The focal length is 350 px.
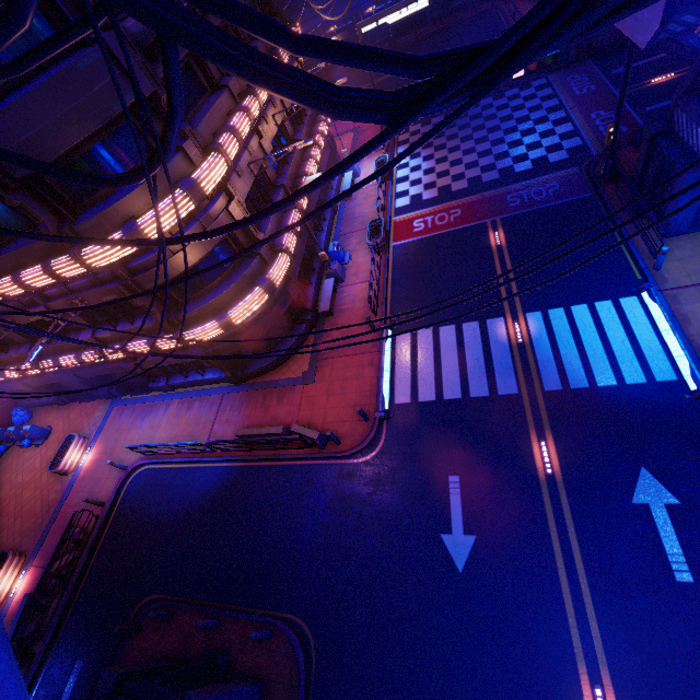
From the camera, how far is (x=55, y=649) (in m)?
14.5

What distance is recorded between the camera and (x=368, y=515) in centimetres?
1285

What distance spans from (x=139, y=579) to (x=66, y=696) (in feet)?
13.6

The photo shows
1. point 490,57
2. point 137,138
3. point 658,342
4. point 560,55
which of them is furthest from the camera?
point 560,55

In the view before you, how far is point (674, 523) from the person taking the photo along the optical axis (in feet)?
31.8

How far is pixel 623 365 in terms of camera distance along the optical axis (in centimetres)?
1247

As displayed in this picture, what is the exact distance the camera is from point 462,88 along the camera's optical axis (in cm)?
224

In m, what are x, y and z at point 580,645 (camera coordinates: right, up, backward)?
(5.96, -7.65, -9.05)

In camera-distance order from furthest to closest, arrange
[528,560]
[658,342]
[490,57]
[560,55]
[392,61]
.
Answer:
[560,55], [658,342], [528,560], [392,61], [490,57]

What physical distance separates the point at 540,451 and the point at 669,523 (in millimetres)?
3523

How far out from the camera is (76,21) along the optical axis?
248 centimetres

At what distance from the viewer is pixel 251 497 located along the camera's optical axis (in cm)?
1510

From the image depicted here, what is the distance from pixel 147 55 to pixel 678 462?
20.6 meters

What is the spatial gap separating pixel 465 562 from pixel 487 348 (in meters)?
8.11

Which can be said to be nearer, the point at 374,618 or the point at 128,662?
the point at 374,618

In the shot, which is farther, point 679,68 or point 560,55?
point 679,68

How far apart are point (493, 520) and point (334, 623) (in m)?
6.17

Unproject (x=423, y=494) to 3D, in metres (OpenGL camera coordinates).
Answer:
(2.64, -5.19, -12.54)

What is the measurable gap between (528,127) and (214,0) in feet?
89.1

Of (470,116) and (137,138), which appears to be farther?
(470,116)

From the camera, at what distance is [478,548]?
1104 centimetres

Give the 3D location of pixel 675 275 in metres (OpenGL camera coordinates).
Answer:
(12.49, 2.88, -13.44)

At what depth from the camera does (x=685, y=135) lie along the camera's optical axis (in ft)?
43.6
